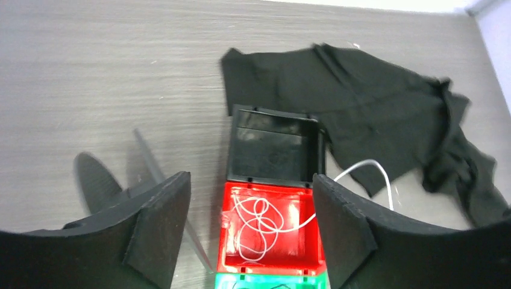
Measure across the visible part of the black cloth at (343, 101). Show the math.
Actual span ≈ 54.7 cm
Edges: (227, 53), (494, 165)
Span in the image = √((494 - 227)² + (165 - 53)²) = 290 px
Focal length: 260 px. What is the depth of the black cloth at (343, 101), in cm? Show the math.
Depth = focal length × actual span / span in the image = 260 × 54.7 / 290 = 49.0 cm
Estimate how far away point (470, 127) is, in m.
0.603
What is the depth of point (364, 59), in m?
0.539
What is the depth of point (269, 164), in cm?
47.2
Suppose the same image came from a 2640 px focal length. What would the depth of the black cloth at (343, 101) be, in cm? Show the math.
Depth = focal length × actual span / span in the image = 2640 × 54.7 / 290 = 498.0 cm
